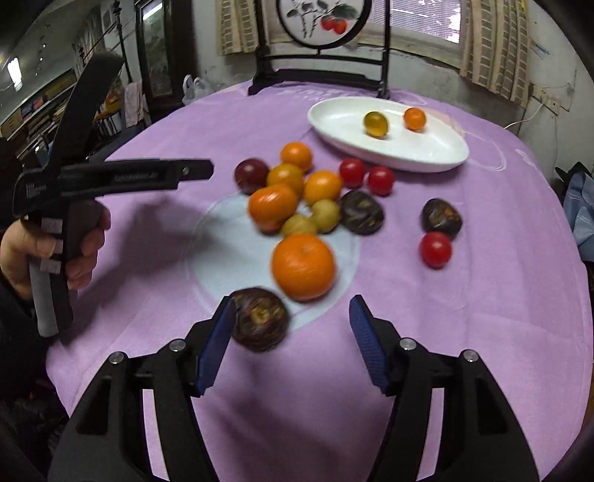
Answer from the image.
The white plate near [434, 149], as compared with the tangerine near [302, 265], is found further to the right in the image.
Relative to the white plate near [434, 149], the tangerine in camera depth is closer.
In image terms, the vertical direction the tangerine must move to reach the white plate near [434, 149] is up.
